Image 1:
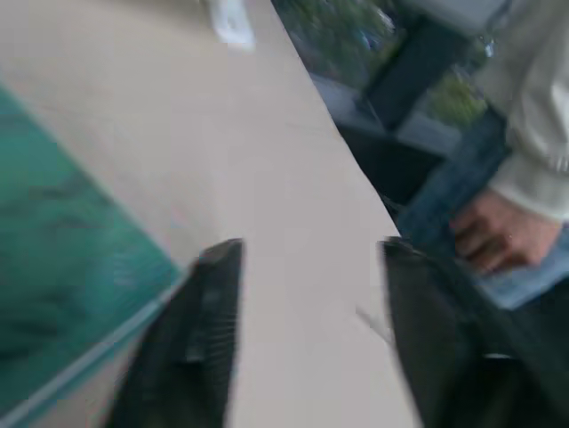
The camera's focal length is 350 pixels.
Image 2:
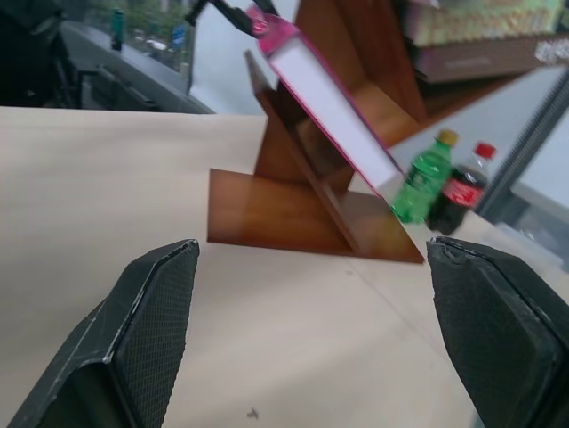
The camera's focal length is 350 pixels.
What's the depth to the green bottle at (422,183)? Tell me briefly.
52.8 centimetres.
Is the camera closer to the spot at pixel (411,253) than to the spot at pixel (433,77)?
No.
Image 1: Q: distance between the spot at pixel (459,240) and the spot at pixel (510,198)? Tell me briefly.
It comes to 8.4 centimetres.
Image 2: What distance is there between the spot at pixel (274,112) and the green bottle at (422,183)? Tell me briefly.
roughly 27.5 centimetres
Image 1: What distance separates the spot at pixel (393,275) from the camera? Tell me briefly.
It's 9.4 centimetres away.
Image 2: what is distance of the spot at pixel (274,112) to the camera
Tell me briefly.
Somewhere near 38.3 centimetres.
